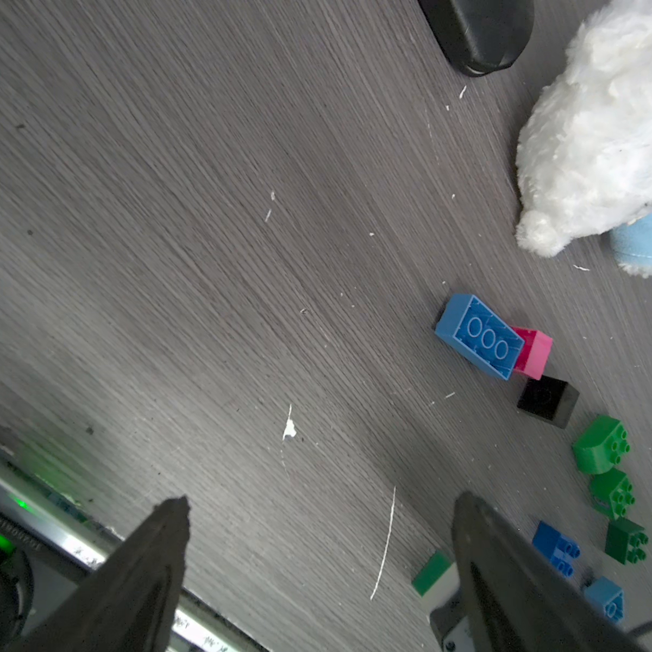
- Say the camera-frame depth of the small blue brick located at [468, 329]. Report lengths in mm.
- 247 millimetres
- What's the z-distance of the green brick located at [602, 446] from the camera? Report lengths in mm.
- 333 millimetres
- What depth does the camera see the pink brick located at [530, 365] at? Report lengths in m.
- 0.264 metres
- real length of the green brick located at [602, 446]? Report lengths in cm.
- 5.5 centimetres
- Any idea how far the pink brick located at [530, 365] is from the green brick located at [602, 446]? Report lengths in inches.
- 5.9 inches
